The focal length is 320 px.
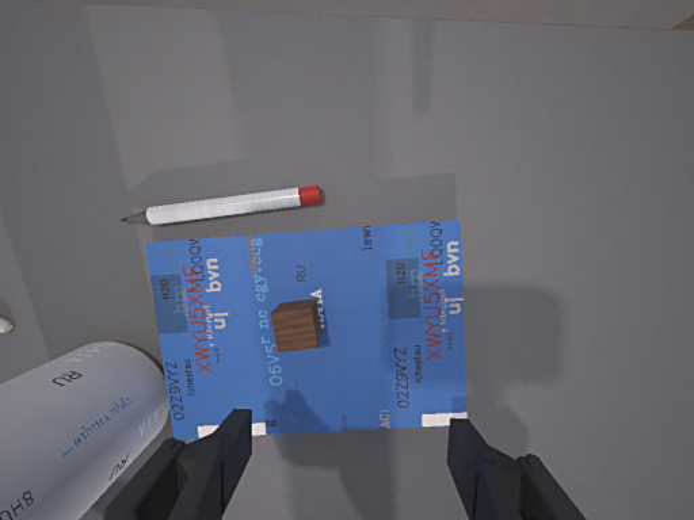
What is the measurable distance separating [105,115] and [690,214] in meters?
0.35

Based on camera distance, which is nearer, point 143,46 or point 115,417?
point 115,417

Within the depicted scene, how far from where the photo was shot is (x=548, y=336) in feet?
0.65

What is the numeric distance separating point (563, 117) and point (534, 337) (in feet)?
0.43

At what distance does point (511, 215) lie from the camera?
0.19 meters

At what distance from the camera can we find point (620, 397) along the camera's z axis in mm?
201

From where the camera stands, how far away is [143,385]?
0.18 m

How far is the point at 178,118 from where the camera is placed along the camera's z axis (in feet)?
0.61

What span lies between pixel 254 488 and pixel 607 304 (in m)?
0.25

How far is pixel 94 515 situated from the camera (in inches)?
8.68

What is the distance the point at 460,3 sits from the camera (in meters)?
0.57

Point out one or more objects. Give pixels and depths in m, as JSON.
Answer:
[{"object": "pen", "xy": [228, 206], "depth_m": 0.182}, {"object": "cube", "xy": [296, 325], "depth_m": 0.166}, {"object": "book", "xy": [363, 324], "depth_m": 0.188}, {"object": "can", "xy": [76, 428], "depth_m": 0.142}]

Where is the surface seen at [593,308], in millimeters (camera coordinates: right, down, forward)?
(149, 29, 195)

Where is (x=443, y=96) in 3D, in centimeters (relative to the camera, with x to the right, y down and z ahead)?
(5.5, -9.3, 18.2)

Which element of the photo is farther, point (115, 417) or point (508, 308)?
point (508, 308)

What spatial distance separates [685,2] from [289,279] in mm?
815

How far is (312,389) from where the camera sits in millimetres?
193
